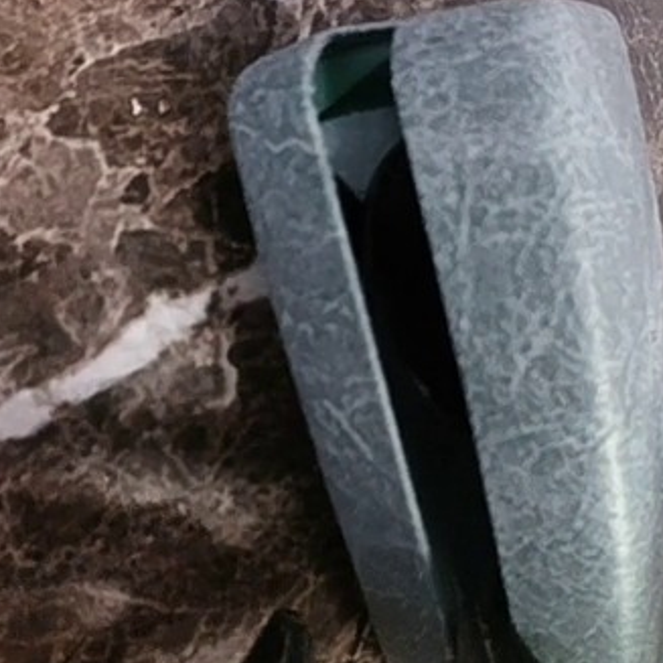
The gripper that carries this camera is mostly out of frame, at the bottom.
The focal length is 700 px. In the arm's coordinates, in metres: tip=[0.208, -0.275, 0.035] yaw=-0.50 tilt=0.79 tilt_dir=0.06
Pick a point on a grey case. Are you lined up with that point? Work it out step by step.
Grey case: at (518, 116)
Going straight down, the gripper lands at: (385, 632)
Gap right in the image ≈ -0.008 m (measured parallel to the ground, though from here the point appears right of the landing spot)
Gap up in the image ≈ 0.069 m
Image right, in the arm's axes = (cos(yaw), sin(yaw)) = (cos(-0.50), sin(-0.50)) = (0.878, -0.479)
Image up, in the arm's axes = (-sin(yaw), cos(yaw)) = (0.479, 0.878)
Move = gap right * image right + gap up * image up = -0.008 * (0.878, -0.479) + 0.069 * (0.479, 0.878) = (0.026, 0.064) m
New position = tip + move = (0.208, -0.275) + (0.026, 0.064) = (0.234, -0.211) m
Distance to move = sqrt(0.026^2 + 0.064^2) = 0.069 m
Lined up (within 0.02 m)? 0.069 >= 0.02, so no
